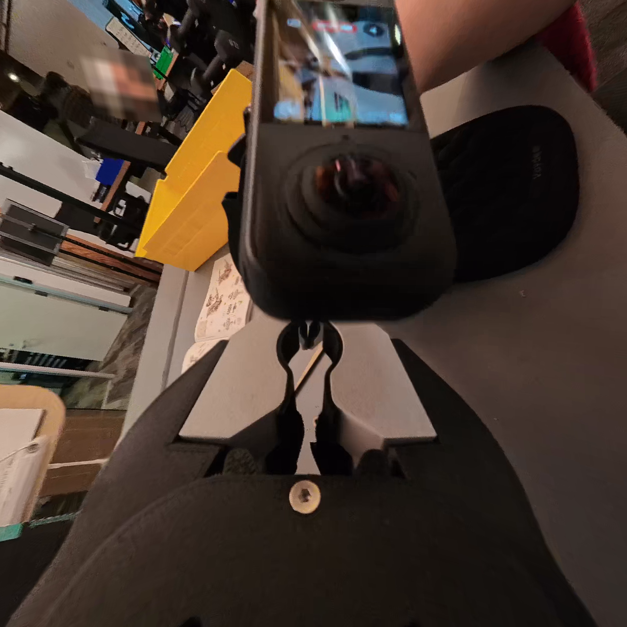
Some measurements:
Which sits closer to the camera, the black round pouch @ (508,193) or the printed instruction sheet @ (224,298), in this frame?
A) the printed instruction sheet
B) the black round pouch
B) the black round pouch
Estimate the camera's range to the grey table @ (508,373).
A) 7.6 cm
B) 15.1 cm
B) 15.1 cm
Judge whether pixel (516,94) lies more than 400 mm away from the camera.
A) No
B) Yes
A) No
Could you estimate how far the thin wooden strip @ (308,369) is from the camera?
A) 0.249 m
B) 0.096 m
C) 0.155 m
A) 0.249 m
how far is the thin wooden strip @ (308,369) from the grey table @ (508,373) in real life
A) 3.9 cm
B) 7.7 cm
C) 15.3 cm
C) 15.3 cm
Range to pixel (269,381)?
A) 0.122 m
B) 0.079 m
B) 0.079 m
